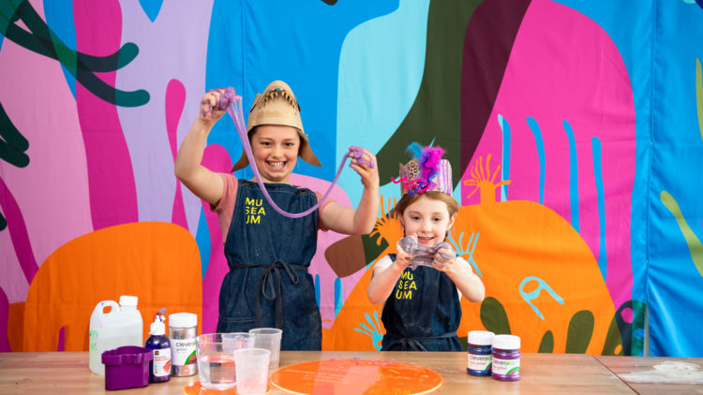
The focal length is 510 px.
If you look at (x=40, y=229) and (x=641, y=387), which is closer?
(x=641, y=387)

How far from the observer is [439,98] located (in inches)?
111

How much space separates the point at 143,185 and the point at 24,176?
652 mm

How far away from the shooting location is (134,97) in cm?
284

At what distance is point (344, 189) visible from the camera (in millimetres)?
2826

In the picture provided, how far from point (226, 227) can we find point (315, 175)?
91 cm

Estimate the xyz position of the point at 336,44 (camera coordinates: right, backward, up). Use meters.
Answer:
(-0.09, -2.83, 0.85)

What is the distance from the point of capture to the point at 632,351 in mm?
2754

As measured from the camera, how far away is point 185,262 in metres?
2.79

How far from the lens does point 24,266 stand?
2793 millimetres

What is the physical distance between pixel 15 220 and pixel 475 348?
264 centimetres

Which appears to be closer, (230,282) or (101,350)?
(101,350)

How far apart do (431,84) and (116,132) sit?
176 centimetres

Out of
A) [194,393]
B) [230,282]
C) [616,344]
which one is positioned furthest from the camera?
[616,344]

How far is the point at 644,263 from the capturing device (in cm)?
274

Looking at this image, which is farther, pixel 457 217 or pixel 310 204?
pixel 457 217

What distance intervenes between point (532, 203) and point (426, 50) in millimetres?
1031

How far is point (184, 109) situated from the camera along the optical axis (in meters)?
2.84

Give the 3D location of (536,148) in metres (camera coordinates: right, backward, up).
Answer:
(1.01, -2.81, 0.27)

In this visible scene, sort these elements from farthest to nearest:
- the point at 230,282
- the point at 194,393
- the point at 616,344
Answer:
the point at 616,344 > the point at 230,282 > the point at 194,393

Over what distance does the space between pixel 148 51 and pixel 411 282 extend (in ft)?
6.46

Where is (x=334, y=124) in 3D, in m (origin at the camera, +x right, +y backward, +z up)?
(-0.10, -2.83, 0.41)

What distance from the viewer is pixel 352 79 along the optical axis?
9.32 feet
